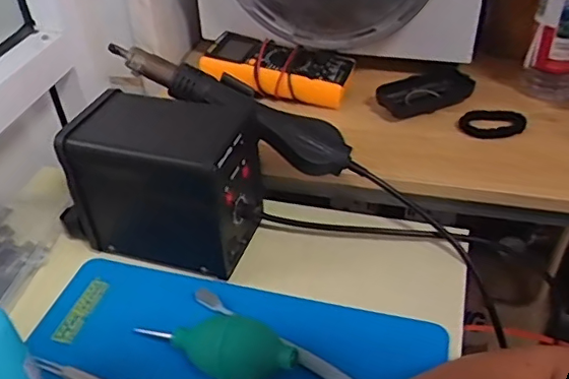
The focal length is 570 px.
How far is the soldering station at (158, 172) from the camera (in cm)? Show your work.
Edge pixels: (54, 151), (258, 151)
Real size ≈ 19.8 cm
Size in the image = 258 − 54 = 204 px
Depth = focal length × real size / size in the image = 570 × 19.8 / 204 = 55.3 cm
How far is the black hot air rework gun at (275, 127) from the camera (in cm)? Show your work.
Edge pixels: (108, 48), (350, 148)
Real size ≈ 25.7 cm
Size in the image = √((350 − 108)² + (148 − 48)²) = 262 px
Depth = focal length × real size / size in the image = 570 × 25.7 / 262 = 55.9 cm
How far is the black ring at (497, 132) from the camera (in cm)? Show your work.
Edge pixels: (457, 124), (527, 124)
Real size ≈ 7.9 cm
Size in the image = 527 − 457 = 70 px
Depth = focal length × real size / size in the image = 570 × 7.9 / 70 = 64.3 cm
